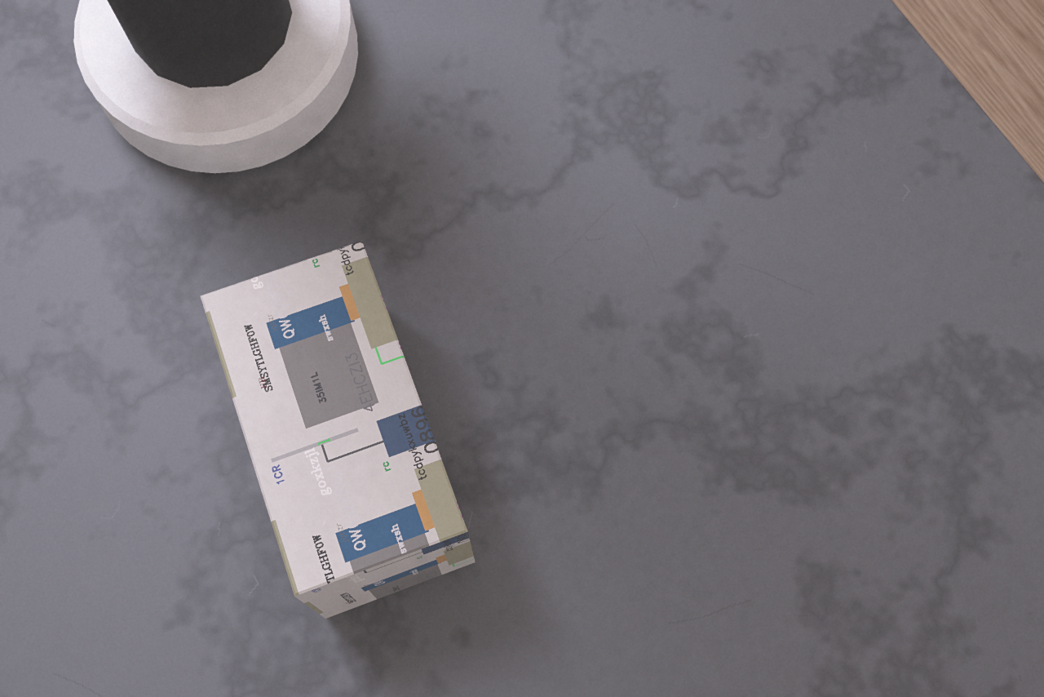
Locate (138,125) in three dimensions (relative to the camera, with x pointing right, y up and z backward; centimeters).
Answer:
(-17.0, 9.9, -54.6)

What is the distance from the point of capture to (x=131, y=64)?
55.3 cm

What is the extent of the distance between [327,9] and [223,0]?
0.240 ft

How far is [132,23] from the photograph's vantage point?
0.511 meters

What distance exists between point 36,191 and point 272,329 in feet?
0.581

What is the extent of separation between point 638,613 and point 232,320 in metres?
0.204

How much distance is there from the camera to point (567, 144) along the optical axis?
58.0 centimetres

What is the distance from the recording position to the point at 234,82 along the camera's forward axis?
55.0cm

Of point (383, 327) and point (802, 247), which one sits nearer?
point (383, 327)

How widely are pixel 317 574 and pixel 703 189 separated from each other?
0.256m

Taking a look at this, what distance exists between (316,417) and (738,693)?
8.06 inches

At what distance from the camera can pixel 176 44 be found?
1.694ft

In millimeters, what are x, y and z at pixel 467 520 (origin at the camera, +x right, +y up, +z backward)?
(-23, -73, -523)

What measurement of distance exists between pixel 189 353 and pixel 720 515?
0.243 m

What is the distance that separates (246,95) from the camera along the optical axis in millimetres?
548

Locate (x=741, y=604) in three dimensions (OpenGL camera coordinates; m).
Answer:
(0.091, -0.106, -0.512)

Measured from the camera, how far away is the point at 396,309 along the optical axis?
553 millimetres

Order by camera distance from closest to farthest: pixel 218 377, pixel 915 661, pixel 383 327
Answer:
pixel 383 327
pixel 915 661
pixel 218 377

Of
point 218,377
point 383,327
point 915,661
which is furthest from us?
point 218,377

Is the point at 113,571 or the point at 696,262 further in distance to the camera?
the point at 696,262

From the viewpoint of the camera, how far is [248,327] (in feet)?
1.546

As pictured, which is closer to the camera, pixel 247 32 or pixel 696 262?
pixel 247 32

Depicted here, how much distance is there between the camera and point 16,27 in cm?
60.0
